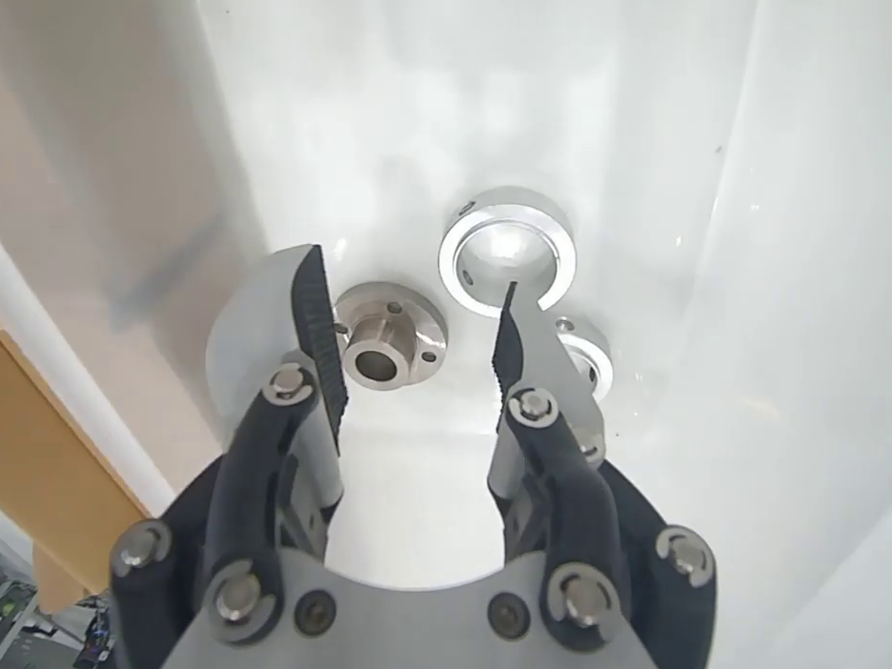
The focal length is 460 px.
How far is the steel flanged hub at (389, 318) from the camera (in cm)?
19.8
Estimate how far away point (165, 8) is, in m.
0.142
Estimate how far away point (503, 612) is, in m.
0.061
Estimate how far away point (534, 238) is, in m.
0.171
